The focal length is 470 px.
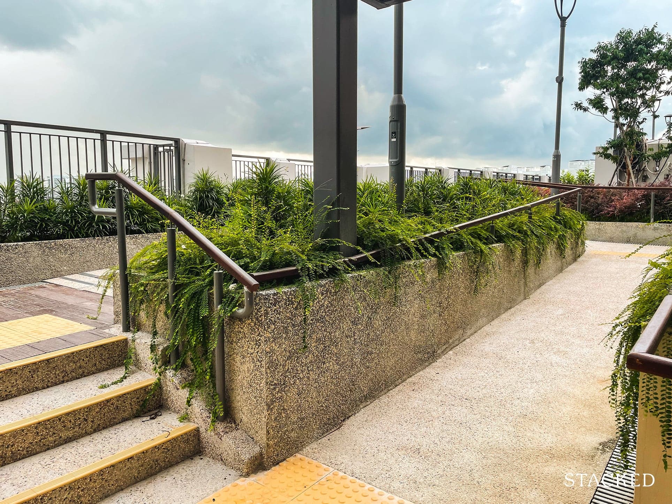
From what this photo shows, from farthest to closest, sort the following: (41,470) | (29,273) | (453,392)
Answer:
(29,273), (453,392), (41,470)

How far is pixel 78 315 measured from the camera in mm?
4004

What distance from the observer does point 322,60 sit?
3.18 meters

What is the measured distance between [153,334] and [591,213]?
39.8 feet

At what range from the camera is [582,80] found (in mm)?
19641

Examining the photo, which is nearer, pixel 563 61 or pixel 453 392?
pixel 453 392

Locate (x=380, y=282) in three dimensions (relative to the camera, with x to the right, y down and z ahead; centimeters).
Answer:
(33, 23, 349)

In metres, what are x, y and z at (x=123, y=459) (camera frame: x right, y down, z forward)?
(-1.11, 1.09, 2.44)

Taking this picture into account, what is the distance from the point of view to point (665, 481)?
72.4 inches

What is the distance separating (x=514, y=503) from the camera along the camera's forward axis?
7.77 ft

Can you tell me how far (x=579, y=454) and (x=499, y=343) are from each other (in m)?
1.94

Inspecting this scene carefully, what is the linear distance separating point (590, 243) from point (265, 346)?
10470 millimetres

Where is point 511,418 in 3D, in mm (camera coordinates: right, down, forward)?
(1221, 1153, 3246)

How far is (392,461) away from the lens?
9.03 feet

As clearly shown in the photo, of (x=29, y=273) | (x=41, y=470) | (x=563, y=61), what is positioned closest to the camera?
(x=41, y=470)

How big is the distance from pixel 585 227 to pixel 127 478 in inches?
372

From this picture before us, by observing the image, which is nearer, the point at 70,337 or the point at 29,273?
the point at 70,337

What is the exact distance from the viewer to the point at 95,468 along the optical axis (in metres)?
2.34

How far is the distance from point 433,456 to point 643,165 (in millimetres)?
21655

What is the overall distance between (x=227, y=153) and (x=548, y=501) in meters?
9.79

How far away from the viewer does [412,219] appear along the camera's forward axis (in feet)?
15.4

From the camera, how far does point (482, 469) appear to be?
2.66 metres

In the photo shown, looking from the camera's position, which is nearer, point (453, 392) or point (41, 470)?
point (41, 470)
